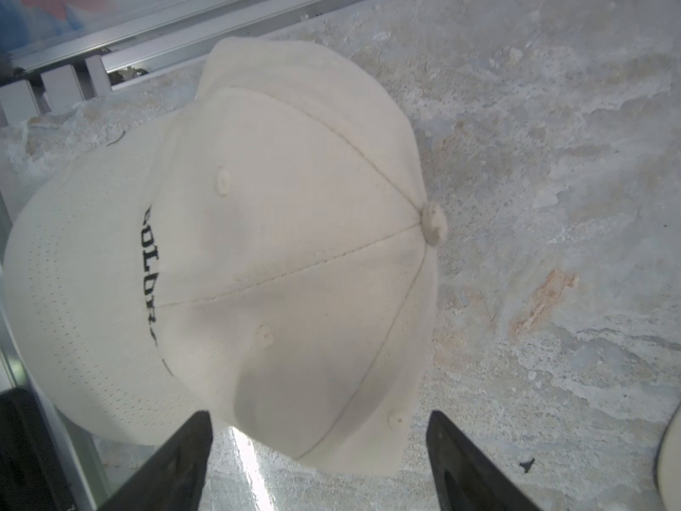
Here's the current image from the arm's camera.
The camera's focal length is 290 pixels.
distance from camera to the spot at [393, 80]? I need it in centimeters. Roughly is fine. About 18cm.
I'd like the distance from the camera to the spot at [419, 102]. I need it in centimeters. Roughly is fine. The camera is 19cm from the spot at [419, 102].
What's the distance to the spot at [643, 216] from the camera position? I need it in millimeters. Depth: 207mm.
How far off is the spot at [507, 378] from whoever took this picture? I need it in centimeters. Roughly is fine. It's roughly 20cm from the lens.
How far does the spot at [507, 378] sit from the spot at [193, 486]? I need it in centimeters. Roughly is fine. 20cm
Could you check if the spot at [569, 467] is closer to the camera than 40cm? Yep.
